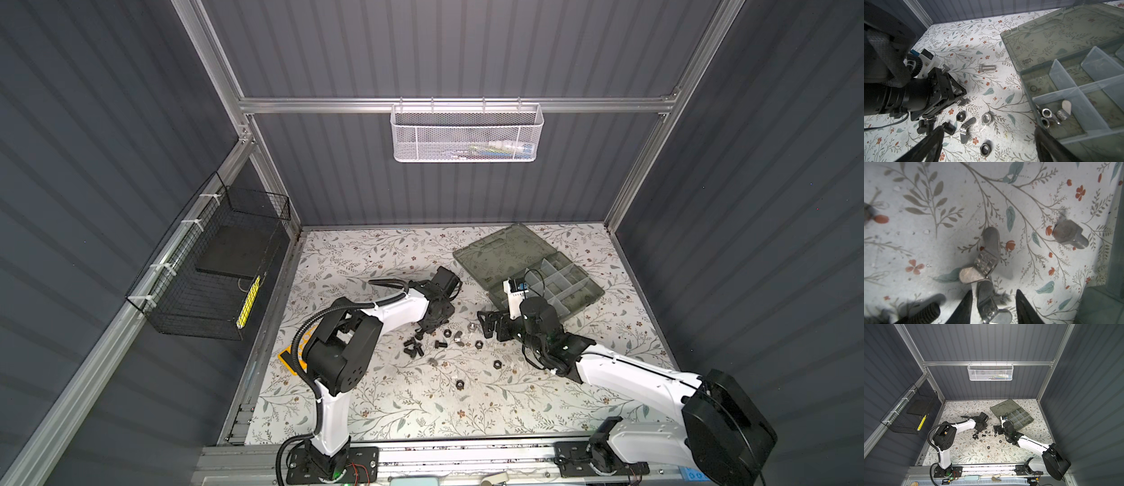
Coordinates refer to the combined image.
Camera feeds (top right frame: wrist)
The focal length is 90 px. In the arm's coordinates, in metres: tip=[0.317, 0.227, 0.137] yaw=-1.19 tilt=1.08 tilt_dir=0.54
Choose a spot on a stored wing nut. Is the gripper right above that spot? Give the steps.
Stored wing nut: at (1065, 110)
Spot straight below the gripper: (1004, 137)
Offset right in the image ≈ 0.120 m
Offset up in the image ≈ 0.037 m
Image right, in the arm's axes = (cos(yaw), sin(yaw)) = (cos(-1.19), sin(-1.19)) = (0.372, -0.928)
Image up, in the arm's axes = (-sin(yaw), cos(yaw)) = (0.928, 0.372)
Move = offset right · image right + offset up · image up = 0.120 · (0.372, -0.928) + 0.037 · (0.928, 0.372) = (0.079, -0.098) m
New position = tip + move = (0.317, 0.227) + (0.079, -0.098) = (0.396, 0.129) m
Distance to move = √(0.079² + (-0.098)²) = 0.126 m
Lined up (within 0.02 m)? 0.126 ≥ 0.02, so no
